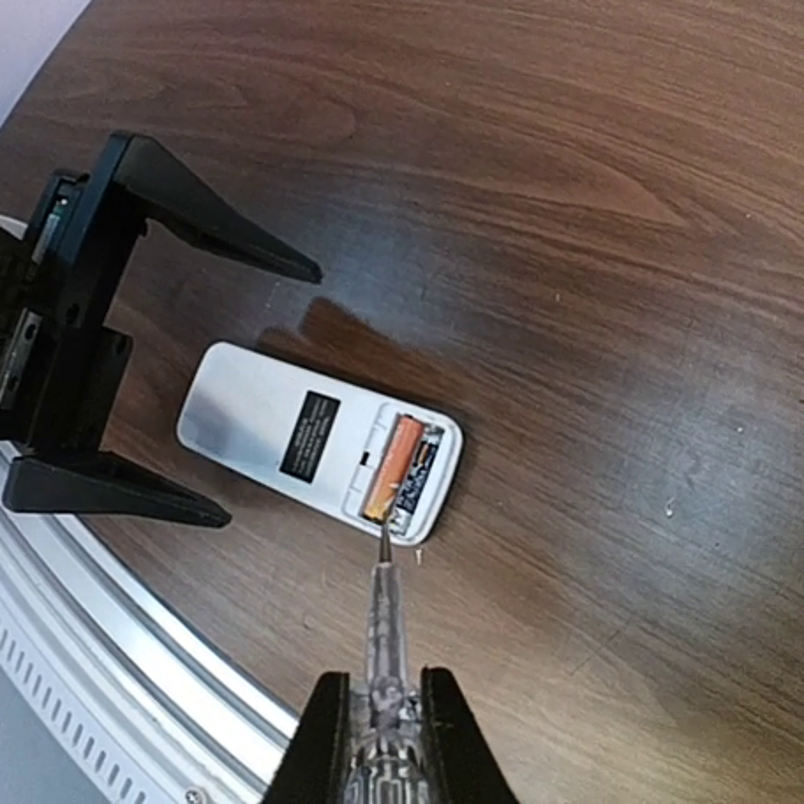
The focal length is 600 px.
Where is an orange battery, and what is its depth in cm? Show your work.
Pixel: (408, 429)
Edges: (374, 519), (413, 419)
Span in the image = √((413 - 374)² + (519 - 419)²) = 107 px
True span ≈ 4.3 cm
Depth = focal length · true span / span in the image = 600 · 4.3 / 107 = 24.1 cm
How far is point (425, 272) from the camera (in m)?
0.269
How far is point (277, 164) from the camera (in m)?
0.321
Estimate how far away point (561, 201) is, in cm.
25.3
